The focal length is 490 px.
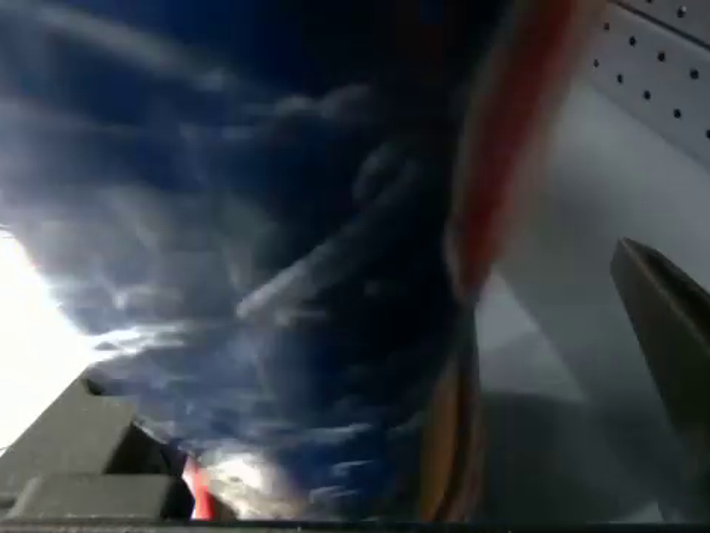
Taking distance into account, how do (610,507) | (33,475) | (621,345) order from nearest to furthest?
1. (33,475)
2. (610,507)
3. (621,345)

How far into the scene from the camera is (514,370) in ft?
0.698

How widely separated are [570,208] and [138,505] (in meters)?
0.280

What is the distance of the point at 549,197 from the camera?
0.293m

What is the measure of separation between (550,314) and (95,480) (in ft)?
0.692

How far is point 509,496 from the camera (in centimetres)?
17.8

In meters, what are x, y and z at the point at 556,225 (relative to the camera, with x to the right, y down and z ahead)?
(0.119, -0.024, 0.275)

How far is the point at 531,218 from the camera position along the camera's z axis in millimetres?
281

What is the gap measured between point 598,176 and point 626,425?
174 mm

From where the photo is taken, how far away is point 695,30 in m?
0.259

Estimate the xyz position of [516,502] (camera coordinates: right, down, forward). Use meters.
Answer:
(0.061, 0.089, 0.176)

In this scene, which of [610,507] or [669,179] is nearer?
[610,507]

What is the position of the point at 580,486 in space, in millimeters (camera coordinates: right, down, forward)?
(87, 84, 178)

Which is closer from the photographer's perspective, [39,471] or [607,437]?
[39,471]

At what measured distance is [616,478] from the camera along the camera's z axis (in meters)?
0.178

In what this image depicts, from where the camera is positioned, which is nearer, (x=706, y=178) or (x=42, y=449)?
(x=42, y=449)

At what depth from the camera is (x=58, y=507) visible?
0.211 feet

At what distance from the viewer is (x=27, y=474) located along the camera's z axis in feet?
0.232

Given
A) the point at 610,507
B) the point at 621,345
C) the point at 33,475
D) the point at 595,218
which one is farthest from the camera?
the point at 595,218

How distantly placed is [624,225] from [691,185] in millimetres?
65

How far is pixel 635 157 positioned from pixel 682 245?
87 millimetres

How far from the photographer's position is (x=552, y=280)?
0.247 m

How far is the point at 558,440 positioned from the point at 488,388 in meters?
0.035
